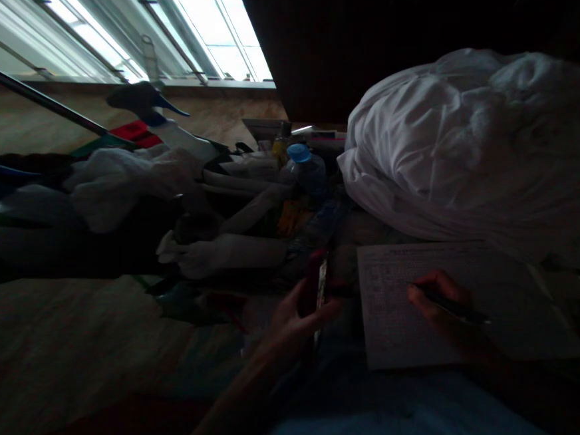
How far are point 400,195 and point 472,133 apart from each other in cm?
16.2

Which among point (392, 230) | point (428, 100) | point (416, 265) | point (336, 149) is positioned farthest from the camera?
point (336, 149)

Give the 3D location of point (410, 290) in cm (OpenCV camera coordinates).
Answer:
(16.3, 13.6, 26.4)

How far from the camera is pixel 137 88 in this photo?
393 millimetres

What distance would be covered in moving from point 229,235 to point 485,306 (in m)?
0.420

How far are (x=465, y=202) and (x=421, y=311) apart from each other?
19.1 centimetres

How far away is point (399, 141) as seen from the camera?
0.209 metres

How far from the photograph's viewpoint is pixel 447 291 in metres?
0.233

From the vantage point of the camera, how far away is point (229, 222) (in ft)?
1.416

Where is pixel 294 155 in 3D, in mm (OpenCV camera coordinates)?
(9, -127, 328)

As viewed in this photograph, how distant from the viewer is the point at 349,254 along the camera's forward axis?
0.417m

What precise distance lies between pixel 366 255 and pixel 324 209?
0.439 feet

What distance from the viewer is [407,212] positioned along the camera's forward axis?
311mm

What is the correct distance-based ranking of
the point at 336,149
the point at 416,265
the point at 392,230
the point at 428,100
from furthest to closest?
the point at 336,149 → the point at 392,230 → the point at 416,265 → the point at 428,100

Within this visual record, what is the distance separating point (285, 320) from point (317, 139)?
0.465 meters

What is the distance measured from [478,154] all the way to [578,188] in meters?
0.133

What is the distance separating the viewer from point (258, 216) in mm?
448

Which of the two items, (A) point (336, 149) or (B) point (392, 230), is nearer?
(B) point (392, 230)

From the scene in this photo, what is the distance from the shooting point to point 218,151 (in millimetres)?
506

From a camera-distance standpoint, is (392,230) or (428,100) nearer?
(428,100)

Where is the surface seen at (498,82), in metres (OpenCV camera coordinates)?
(0.231, -0.207, 0.171)

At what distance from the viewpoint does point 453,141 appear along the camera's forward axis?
0.560 feet
